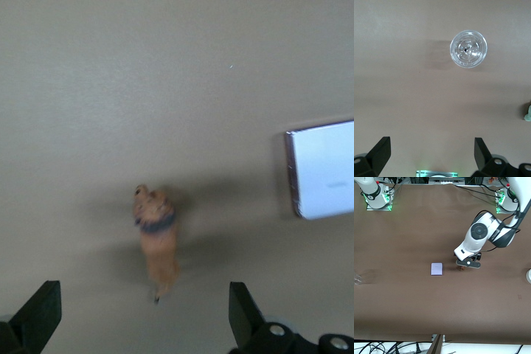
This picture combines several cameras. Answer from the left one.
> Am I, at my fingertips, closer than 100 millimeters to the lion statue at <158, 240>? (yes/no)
yes
